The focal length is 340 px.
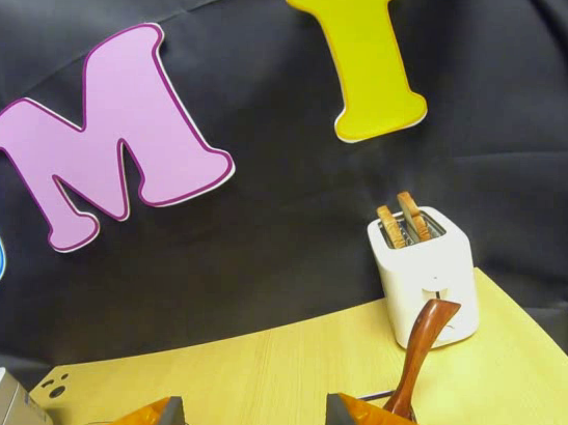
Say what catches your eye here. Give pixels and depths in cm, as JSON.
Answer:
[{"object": "white toaster", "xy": [424, 281], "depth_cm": 38.0}, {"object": "wooden table", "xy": [279, 374], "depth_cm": 46.7}]

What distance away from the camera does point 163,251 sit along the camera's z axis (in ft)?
1.699

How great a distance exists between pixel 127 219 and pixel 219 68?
0.290 metres

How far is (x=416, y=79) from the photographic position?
45.9cm

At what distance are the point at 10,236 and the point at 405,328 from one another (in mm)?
673

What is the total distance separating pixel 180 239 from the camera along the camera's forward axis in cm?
51.3

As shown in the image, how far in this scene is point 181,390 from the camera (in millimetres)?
491

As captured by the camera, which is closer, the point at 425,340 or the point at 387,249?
the point at 425,340

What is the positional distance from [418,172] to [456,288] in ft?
0.799

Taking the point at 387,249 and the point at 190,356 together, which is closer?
the point at 387,249

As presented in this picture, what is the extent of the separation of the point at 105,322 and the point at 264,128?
532 millimetres

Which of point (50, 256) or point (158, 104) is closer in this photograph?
point (158, 104)

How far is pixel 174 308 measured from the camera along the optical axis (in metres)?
0.583

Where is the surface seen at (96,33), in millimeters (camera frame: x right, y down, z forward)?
(-256, -316, 367)

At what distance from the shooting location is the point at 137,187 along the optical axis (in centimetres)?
45.3

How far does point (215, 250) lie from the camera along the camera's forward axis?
0.534 m

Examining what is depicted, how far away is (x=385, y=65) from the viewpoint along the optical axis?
17.36 inches

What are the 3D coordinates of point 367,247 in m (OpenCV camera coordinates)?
(0.149, 0.066, 0.576)
